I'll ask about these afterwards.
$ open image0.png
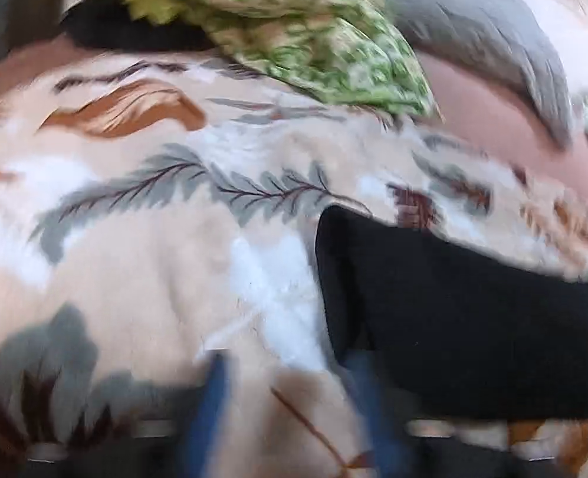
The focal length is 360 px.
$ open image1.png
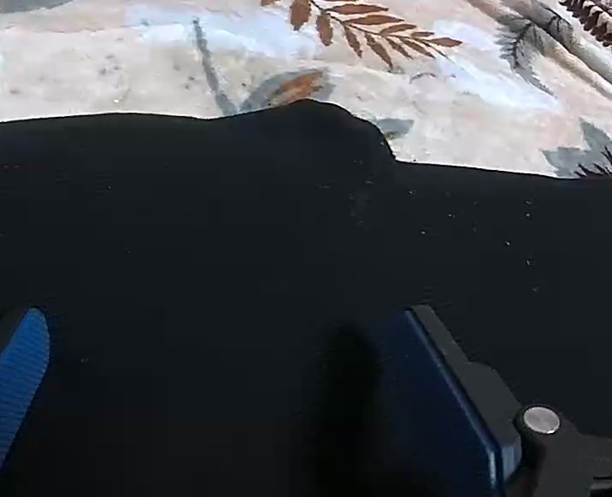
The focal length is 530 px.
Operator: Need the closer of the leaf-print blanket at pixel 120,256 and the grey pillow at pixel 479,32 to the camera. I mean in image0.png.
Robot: I'd say the leaf-print blanket.
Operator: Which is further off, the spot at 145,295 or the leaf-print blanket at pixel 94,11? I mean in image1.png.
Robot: The leaf-print blanket at pixel 94,11.
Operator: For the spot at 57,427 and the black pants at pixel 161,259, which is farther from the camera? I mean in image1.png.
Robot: The black pants at pixel 161,259 is further.
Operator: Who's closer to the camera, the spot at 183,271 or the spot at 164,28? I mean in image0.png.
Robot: The spot at 183,271 is nearer the lens.
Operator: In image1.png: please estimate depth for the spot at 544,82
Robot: Roughly 35.9 centimeters from the viewpoint.
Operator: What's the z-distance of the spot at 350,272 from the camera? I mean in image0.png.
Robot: I'd say 18.5 centimeters.
